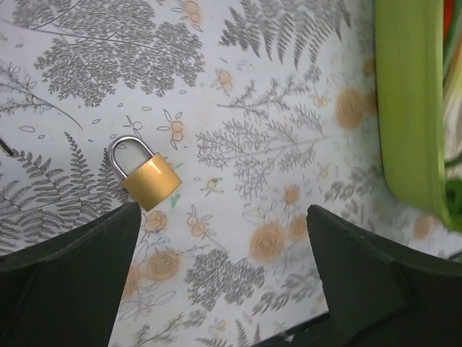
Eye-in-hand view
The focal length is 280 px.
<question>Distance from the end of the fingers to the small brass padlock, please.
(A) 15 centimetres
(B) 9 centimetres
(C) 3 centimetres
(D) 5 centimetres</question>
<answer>(B)</answer>
